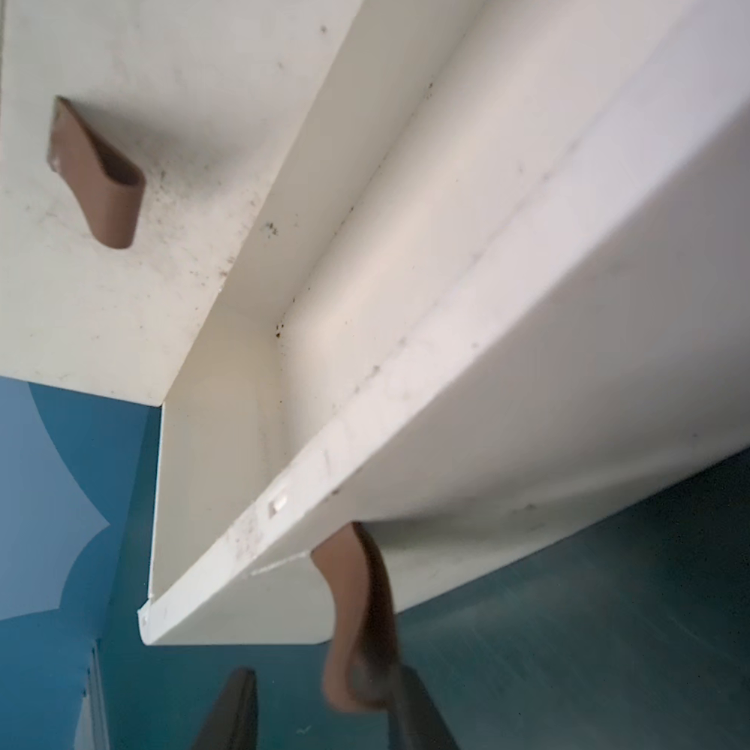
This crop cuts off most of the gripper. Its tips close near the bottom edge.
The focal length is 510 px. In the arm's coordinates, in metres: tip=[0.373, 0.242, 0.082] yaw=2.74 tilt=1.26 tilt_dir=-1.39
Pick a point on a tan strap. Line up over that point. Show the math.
Tan strap: pixel (360, 662)
Spot straight below the gripper: (355, 711)
Gap right in the image: about 0.004 m
Gap up in the image: about 0.008 m
Image right, in the arm's axes = (cos(yaw), sin(yaw)) = (cos(2.74), sin(2.74)) = (-0.920, 0.391)
Image up, in the arm's axes = (-sin(yaw), cos(yaw)) = (-0.391, -0.920)
Move = gap right * image right + gap up * image up = 0.004 * (-0.920, 0.391) + 0.008 * (-0.391, -0.920) = (-0.007, -0.006) m
Target = tip + move = (0.373, 0.242) + (-0.007, -0.006) = (0.366, 0.236) m
Distance to move = sqrt((-0.007)^2 + (-0.006)^2) = 0.009 m
Already lined up (within 0.02 m)? 0.009 < 0.02, so yes
